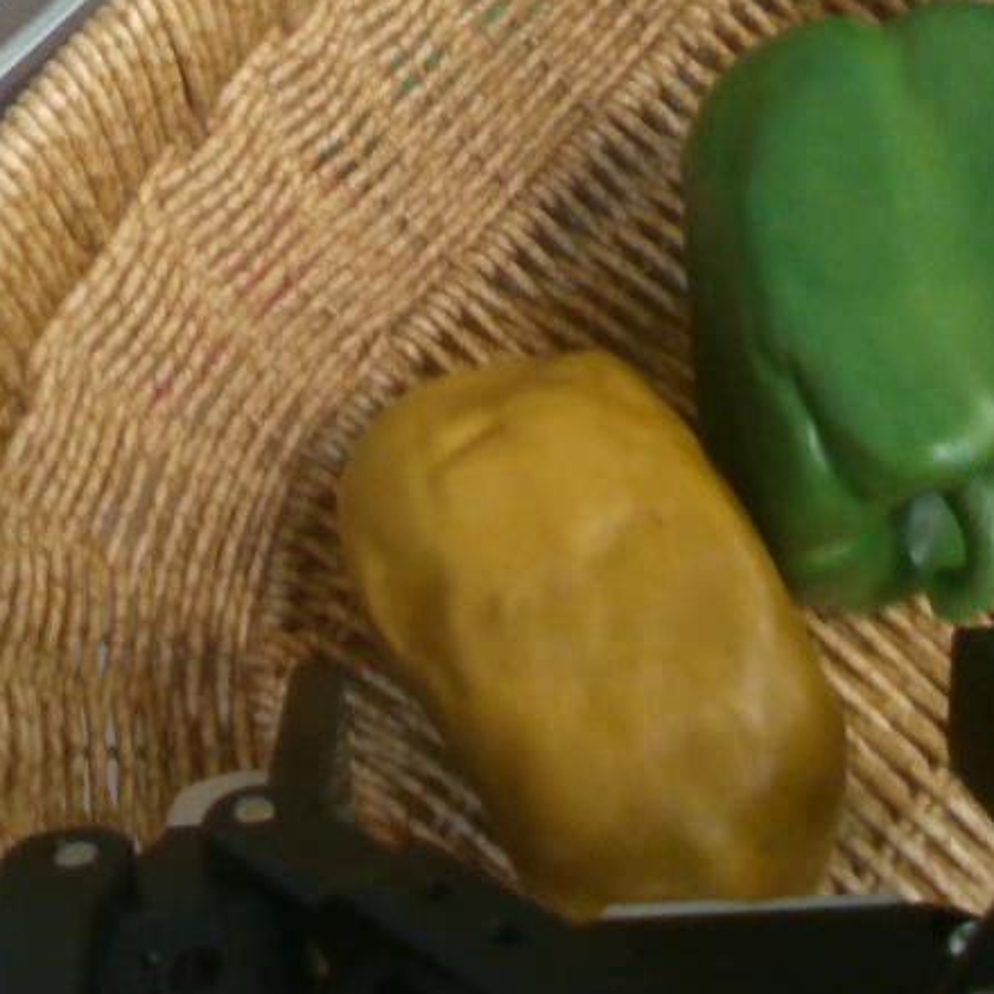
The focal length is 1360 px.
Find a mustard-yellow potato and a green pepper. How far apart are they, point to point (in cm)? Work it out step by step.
Mustard-yellow potato: pixel (595, 622), depth ≈ 18.2 cm
Green pepper: pixel (900, 281), depth ≈ 18.4 cm
Offset across the image ≈ 6.1 cm
Depth offset = 18.4 − 18.2 = 0.2 cm
Straight-line distance = √(offset across the image² + depth offset²) = √(6.1² + 0.2²) = 6.1 cm
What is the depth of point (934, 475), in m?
0.180
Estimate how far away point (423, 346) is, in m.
0.245
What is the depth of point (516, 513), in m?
0.188
